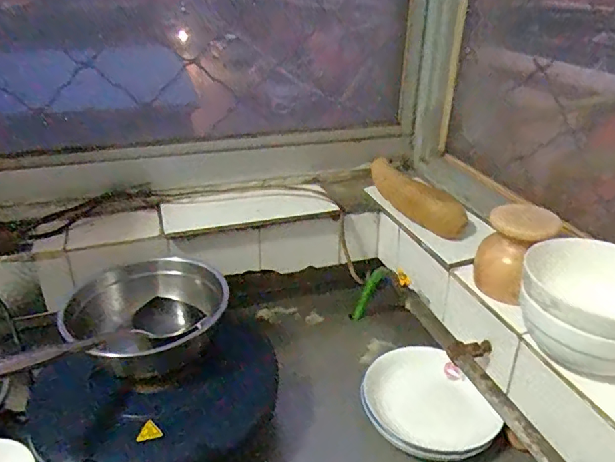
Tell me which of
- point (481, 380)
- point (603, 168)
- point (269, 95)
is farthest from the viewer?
point (269, 95)

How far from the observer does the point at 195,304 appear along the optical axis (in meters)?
0.760

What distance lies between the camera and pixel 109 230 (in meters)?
0.820

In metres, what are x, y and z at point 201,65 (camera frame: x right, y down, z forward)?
(-0.184, -0.286, 0.852)

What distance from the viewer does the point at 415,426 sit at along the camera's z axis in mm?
724

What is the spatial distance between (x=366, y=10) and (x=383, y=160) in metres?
0.311

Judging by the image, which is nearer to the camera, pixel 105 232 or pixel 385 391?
pixel 385 391

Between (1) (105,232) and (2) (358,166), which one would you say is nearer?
(1) (105,232)

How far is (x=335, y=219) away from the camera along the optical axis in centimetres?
88.6

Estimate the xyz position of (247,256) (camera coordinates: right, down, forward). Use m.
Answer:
(-0.106, 0.046, 0.875)

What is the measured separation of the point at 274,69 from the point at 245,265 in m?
0.393

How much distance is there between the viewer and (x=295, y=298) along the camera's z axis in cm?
94.5

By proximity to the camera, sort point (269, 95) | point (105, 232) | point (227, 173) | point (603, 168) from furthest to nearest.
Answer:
point (269, 95)
point (227, 173)
point (105, 232)
point (603, 168)

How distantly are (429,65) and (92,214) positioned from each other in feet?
2.163

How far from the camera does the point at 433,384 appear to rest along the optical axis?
75.4 centimetres

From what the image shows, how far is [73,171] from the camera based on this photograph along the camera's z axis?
816 millimetres

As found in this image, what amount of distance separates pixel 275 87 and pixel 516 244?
0.593 m

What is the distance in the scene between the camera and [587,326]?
1.580ft

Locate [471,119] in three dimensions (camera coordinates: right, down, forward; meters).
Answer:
(0.306, -0.208, 0.916)

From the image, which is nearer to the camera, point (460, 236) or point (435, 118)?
point (460, 236)

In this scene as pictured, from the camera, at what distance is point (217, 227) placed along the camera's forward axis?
32.29 inches

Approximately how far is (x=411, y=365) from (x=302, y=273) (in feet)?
0.883

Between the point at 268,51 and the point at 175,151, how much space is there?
25.3cm
